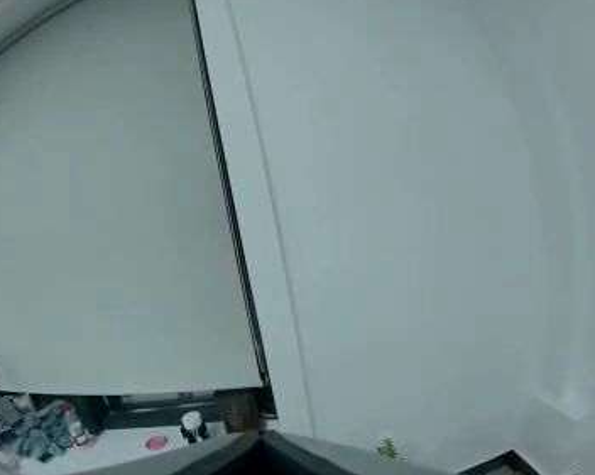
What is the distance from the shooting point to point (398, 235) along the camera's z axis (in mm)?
672

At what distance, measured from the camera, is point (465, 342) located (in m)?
0.662

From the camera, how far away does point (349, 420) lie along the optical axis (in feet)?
2.044

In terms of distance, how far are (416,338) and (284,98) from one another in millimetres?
739

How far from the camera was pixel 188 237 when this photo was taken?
30.44 inches

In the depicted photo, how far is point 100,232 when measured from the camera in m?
0.776

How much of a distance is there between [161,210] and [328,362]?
703 mm

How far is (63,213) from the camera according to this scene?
30.87 inches

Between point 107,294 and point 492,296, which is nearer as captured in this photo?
point 492,296

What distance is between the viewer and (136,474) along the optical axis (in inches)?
1.74

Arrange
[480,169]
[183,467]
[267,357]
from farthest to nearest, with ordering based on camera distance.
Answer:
[480,169], [267,357], [183,467]

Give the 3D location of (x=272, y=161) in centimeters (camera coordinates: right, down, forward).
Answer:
(-6.0, -19.6, 66.7)

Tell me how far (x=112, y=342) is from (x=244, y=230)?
679mm

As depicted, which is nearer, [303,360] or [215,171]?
[303,360]

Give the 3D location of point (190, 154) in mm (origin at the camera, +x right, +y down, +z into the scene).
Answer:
(-336, -281, 798)

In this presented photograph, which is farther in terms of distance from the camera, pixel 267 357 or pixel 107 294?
pixel 107 294

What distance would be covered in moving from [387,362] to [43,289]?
4.419 feet

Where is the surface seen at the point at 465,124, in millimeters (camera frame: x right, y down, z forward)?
(497, -355, 713)

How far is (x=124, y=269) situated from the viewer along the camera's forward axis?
2.505 feet

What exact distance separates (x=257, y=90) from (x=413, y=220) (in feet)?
1.754

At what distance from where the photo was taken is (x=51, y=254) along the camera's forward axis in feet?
2.529

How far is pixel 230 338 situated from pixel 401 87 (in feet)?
2.990

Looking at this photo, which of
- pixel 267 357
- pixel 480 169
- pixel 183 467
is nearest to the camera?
pixel 183 467
